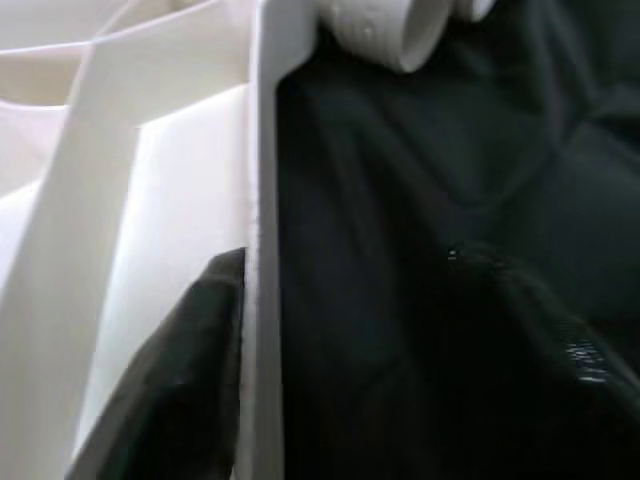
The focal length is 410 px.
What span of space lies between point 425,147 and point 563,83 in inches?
2.75

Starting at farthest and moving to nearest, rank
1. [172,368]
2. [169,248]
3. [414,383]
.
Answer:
[169,248]
[414,383]
[172,368]

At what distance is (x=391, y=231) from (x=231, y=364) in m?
0.09

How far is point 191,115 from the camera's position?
0.18m

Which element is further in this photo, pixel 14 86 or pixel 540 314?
pixel 14 86

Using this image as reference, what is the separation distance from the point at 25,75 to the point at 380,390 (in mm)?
181

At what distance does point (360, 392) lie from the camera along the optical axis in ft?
0.36

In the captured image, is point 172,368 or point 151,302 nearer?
point 172,368

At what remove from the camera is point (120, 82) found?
6.55 inches

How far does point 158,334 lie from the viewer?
0.218ft

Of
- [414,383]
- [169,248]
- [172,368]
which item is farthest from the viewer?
[169,248]

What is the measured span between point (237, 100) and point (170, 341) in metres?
0.13

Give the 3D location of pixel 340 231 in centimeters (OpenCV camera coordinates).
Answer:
(0.6, -0.3, 14.5)

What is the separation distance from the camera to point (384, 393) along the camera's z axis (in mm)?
110

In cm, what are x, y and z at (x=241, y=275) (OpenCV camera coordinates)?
(-1.7, 0.7, 8.2)

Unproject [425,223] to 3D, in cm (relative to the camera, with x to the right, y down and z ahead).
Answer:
(3.5, -0.5, 14.1)

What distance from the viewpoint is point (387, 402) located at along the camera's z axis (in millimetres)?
108

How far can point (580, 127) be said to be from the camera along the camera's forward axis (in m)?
0.16

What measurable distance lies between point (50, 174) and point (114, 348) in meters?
0.07

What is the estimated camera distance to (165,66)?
0.17 m

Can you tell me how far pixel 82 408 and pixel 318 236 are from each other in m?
0.09

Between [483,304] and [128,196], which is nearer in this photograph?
[483,304]

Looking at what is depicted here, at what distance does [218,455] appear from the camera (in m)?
0.07
